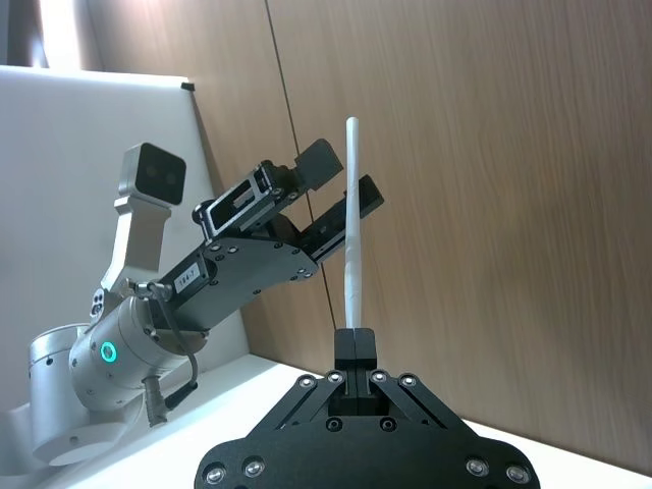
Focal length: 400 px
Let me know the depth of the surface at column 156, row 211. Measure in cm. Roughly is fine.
About 30 centimetres.
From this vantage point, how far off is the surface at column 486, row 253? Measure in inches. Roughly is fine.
It's 19 inches away.
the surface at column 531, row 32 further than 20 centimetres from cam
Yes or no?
Yes
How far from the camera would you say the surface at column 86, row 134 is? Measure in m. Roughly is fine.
Maybe 0.81 metres.
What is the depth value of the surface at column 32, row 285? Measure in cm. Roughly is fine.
Roughly 74 centimetres.
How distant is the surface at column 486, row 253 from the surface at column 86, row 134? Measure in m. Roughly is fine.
That's roughly 0.80 metres.
